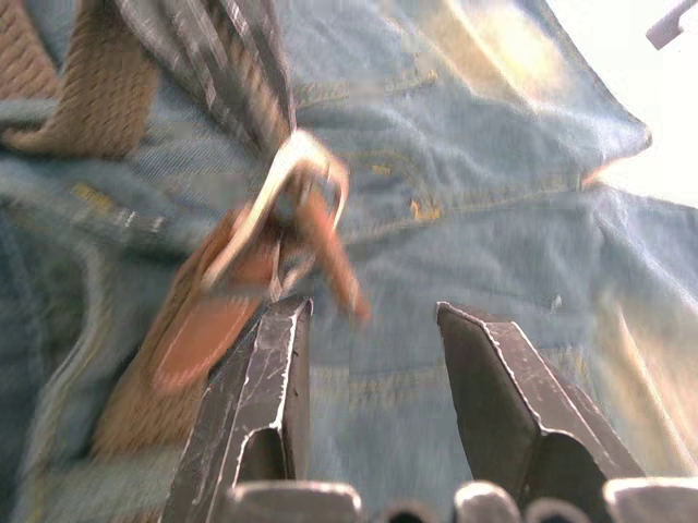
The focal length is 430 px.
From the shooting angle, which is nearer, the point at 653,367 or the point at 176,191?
the point at 176,191

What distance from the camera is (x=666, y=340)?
265 millimetres

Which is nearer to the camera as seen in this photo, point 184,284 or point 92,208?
point 184,284

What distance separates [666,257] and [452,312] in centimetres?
29.7

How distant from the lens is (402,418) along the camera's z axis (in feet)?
0.57

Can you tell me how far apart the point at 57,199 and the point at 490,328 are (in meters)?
0.14

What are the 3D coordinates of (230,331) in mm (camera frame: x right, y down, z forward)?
(-37, 22, 132)

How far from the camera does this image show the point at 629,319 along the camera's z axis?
0.839 ft

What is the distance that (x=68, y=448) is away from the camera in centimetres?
11.9

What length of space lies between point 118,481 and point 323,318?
0.09 metres

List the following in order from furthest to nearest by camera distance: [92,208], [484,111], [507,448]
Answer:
[484,111] > [92,208] > [507,448]

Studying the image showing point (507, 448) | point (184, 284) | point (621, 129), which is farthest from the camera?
point (621, 129)

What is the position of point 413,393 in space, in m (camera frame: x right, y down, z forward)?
(0.027, 0.056, 0.179)

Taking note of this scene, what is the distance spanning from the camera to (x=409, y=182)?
220 millimetres

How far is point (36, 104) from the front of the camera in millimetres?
143

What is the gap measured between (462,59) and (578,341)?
199 mm

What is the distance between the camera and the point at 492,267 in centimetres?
22.4

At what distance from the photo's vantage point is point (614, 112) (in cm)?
36.6

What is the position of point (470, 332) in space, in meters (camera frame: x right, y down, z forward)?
(0.023, 0.014, 0.082)

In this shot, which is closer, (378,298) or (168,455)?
(168,455)

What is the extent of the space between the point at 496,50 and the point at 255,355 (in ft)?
1.08

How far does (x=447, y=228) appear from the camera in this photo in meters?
0.22
